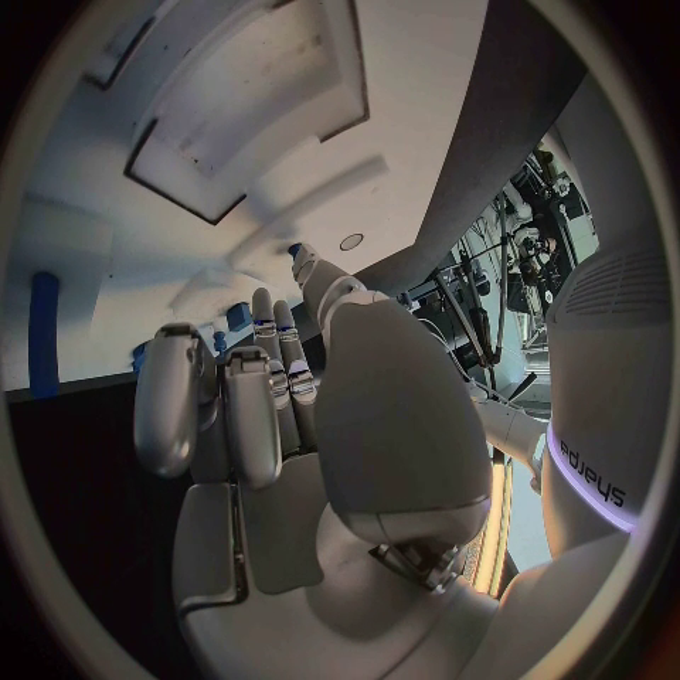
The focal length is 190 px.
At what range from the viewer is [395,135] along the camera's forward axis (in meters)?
0.073

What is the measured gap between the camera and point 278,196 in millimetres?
86

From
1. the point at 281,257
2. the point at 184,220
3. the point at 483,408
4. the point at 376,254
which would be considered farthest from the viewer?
the point at 483,408

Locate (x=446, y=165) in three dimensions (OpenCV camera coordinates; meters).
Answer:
(0.085, -0.106, 0.107)

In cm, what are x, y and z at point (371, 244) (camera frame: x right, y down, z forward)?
(3.8, -7.8, 18.4)

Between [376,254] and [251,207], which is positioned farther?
[376,254]

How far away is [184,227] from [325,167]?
0.243 ft

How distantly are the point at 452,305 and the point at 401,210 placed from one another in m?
0.544

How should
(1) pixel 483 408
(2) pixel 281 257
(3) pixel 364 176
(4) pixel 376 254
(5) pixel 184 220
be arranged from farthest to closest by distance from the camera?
(1) pixel 483 408 → (4) pixel 376 254 → (2) pixel 281 257 → (3) pixel 364 176 → (5) pixel 184 220

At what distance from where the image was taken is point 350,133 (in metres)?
0.067

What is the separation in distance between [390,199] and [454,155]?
0.058 meters

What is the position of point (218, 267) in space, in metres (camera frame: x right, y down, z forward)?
(-0.079, -0.040, 0.112)

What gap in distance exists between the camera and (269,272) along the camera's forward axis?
14.8 cm

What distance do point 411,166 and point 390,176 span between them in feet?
0.053

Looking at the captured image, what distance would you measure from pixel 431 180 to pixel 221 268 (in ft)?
0.538

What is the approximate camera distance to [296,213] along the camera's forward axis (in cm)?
10.0

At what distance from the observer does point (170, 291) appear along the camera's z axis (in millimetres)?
103

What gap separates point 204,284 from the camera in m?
0.119

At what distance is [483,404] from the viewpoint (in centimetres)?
39.9

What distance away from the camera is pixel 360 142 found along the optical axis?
0.073 metres

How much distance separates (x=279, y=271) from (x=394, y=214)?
106 millimetres

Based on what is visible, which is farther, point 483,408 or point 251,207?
point 483,408
